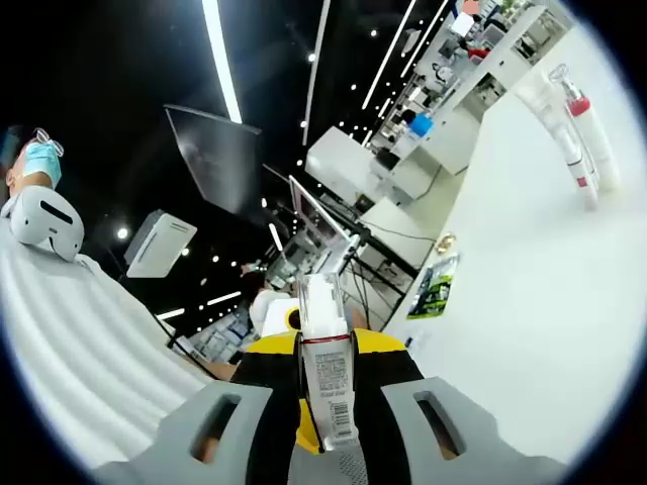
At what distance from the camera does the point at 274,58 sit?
1950mm

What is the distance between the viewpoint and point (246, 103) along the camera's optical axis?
91.47 inches

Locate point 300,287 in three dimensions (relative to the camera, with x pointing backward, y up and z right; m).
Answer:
(-0.107, -0.025, -0.013)

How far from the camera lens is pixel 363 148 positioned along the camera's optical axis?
15.118ft

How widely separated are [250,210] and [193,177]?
11.84 inches

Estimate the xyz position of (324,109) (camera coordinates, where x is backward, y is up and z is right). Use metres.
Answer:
(-4.032, 2.786, -0.026)

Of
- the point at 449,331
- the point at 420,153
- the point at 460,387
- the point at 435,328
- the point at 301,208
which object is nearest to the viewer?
the point at 460,387

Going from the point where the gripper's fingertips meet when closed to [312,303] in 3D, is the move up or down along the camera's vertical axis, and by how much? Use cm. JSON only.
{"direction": "up", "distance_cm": 2.2}

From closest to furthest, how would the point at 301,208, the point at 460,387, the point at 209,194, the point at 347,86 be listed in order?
the point at 460,387 < the point at 301,208 < the point at 209,194 < the point at 347,86

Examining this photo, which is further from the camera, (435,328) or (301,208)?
(301,208)

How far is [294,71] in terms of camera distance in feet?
7.978

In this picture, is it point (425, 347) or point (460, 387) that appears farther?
point (425, 347)

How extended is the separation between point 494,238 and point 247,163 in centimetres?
62.6

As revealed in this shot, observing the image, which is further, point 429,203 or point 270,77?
point 429,203

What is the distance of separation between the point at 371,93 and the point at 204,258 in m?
5.789

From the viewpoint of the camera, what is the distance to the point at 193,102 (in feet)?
5.310

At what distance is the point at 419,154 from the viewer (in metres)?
3.368

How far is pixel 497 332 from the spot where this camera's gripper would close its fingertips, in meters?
0.233

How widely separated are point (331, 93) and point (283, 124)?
52.54 inches

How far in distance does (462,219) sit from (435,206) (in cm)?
257.0

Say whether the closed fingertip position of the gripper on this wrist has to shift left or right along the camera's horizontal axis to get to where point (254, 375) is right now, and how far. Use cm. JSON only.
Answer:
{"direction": "left", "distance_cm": 3.9}

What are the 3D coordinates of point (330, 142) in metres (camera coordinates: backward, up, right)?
(-4.649, 2.228, 0.113)

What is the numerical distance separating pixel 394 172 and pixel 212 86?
10.264 ft

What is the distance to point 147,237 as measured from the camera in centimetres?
177.6

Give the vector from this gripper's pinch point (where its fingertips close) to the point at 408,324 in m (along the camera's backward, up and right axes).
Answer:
(-0.272, -0.126, 0.164)

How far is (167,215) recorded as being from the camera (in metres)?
1.910

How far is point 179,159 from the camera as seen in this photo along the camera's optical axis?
6.463 feet
